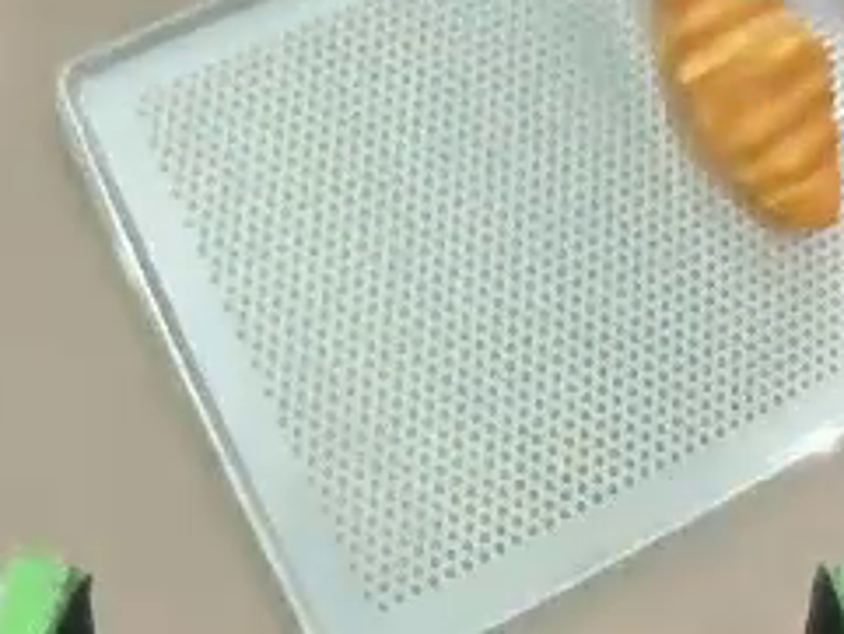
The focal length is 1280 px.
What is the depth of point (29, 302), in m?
0.540
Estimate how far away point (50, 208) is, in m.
0.550
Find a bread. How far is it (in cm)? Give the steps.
Pixel: (747, 68)
Edges: (674, 96), (835, 84)
Size in the image = sqrt((835 - 674)^2 + (96 - 84)^2) = 161 px
True size: about 7.4 cm
Depth = focal length * true size / size in the image = 1280 * 7.4 / 161 = 58.8 cm
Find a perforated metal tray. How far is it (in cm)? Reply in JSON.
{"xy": [485, 338], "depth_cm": 56.0}
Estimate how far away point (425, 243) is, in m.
0.565
